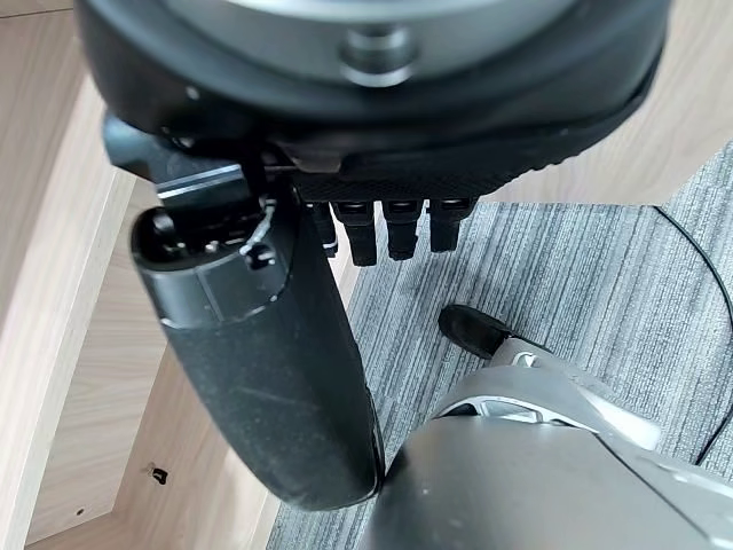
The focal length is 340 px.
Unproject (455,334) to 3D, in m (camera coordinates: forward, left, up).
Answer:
(0.575, -0.152, -0.080)

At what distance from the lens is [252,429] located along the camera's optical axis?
0.229 feet

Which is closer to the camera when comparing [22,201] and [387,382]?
[22,201]

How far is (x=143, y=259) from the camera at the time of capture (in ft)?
0.183

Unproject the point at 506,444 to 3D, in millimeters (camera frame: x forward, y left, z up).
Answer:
(108, -44, -49)

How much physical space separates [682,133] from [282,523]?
798 millimetres

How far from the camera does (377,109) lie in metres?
0.046

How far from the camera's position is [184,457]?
2.096 feet

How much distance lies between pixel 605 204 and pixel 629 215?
36 mm

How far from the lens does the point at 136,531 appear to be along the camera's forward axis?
646 millimetres

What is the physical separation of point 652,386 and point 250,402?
0.615m

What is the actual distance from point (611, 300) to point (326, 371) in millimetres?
584

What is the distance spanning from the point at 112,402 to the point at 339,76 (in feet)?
2.394

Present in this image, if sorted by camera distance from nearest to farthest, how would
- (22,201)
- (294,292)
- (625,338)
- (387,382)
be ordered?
(294,292) < (22,201) < (625,338) < (387,382)

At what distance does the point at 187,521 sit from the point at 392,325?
50.4 centimetres

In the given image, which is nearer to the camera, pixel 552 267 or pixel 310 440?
pixel 310 440

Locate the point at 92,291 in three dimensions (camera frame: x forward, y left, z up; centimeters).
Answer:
(28.0, 21.5, -0.5)

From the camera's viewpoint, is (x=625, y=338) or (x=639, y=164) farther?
(x=625, y=338)

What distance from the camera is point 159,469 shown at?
0.656 meters

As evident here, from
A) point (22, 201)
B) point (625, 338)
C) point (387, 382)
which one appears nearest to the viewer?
point (22, 201)

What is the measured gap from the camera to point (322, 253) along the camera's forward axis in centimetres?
6.9

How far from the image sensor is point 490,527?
0.240ft

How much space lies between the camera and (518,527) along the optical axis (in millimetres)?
73
